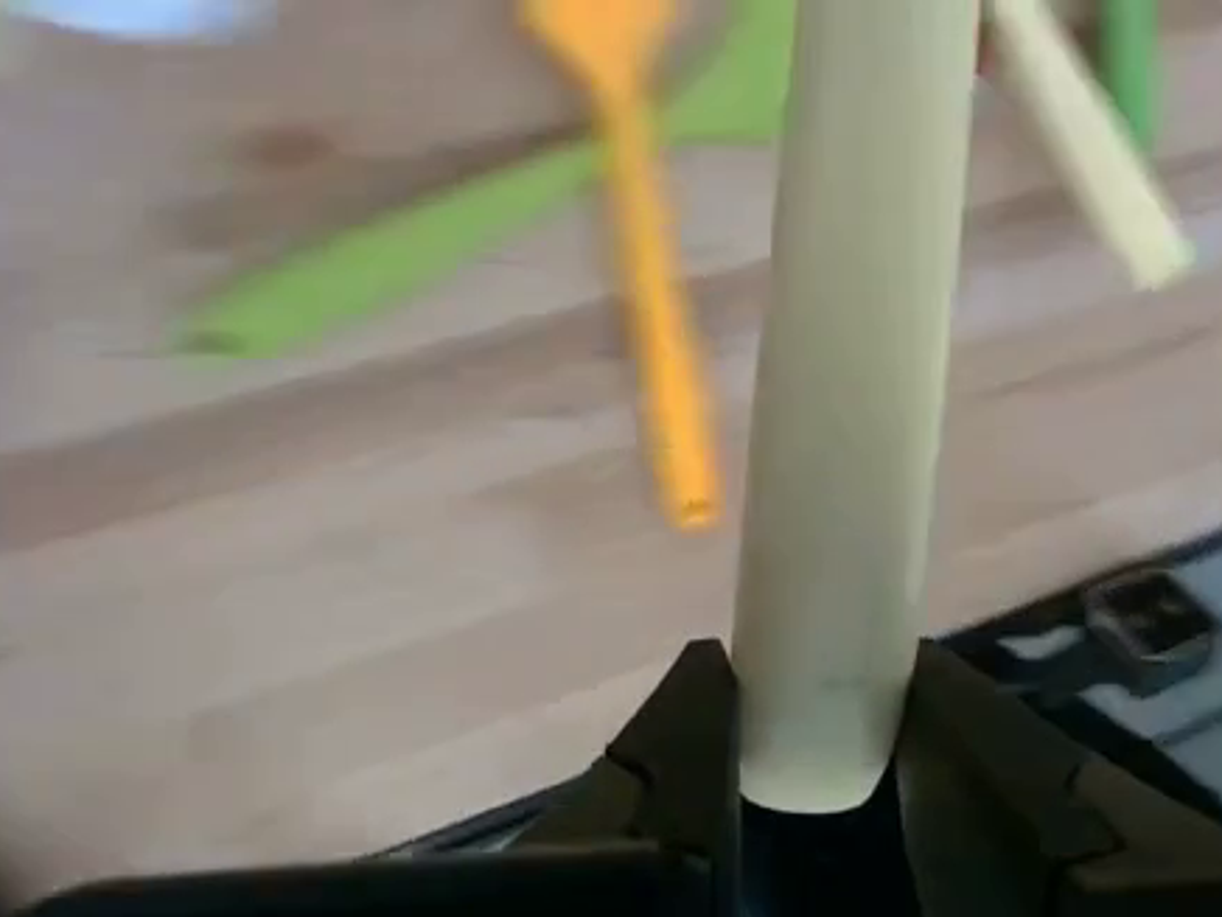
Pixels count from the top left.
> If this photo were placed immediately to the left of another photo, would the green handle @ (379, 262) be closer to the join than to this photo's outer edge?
no
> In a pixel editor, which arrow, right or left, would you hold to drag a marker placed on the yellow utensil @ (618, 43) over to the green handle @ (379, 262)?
left
